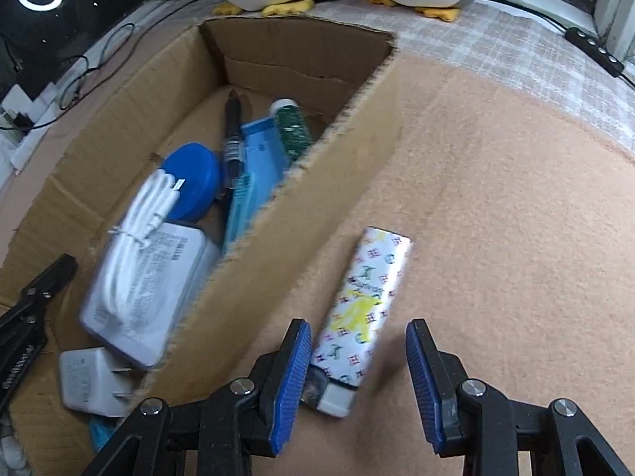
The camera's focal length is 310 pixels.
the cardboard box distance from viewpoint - 145 millimetres
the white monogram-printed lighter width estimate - 22 millimetres
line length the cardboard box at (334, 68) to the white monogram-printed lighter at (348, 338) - 133 millimetres
